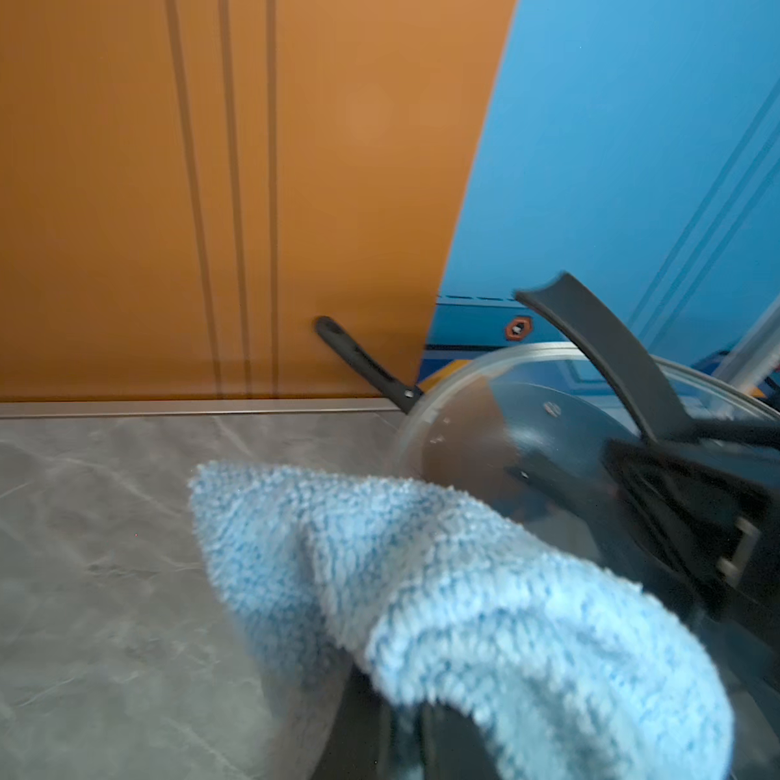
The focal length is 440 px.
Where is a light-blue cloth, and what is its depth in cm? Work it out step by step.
Position in the image: (387, 570)
Edge pixels: (191, 502), (730, 749)
Apparent size = sqrt((730 - 191)^2 + (749 - 502)^2) = 593 px
Real size: about 10.7 cm
Depth = focal length * real size / apparent size = 440 * 10.7 / 593 = 7.9 cm
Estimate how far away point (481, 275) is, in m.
0.555
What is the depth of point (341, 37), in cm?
36.3
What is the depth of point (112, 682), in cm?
35.9
